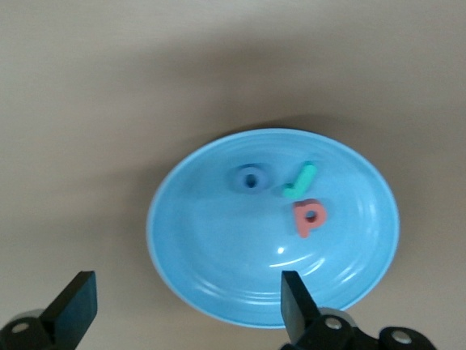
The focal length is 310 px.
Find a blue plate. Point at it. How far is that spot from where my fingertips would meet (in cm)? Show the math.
Where the fingertips would meet: pixel (189, 277), depth ≈ 16.4 cm
Blue plate: pixel (224, 236), depth ≈ 27.1 cm
Ahead = object depth - fingertip depth = 27.1 - 16.4 = 10.7 cm
Right of the fingertips ≈ 2.3 cm
Down from the fingertips ≈ 0.4 cm
Straight-line distance = √(ahead² + right² + down²) = √(10.7² + 2.3² + 0.4²) = 11.0 cm
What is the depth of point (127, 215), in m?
0.277
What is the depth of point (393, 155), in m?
0.238
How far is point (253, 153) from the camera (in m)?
0.235
